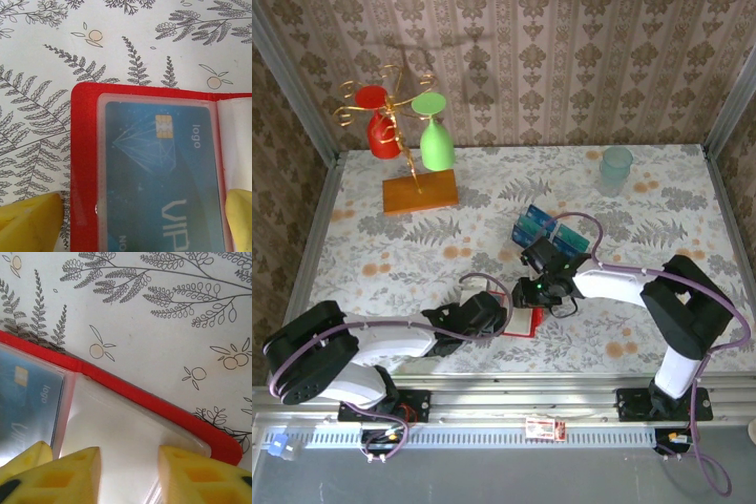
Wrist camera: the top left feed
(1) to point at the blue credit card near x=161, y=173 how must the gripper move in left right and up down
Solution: right 0.3 in / up 0.5 in
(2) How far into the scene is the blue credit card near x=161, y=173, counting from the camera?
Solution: 3.5 in
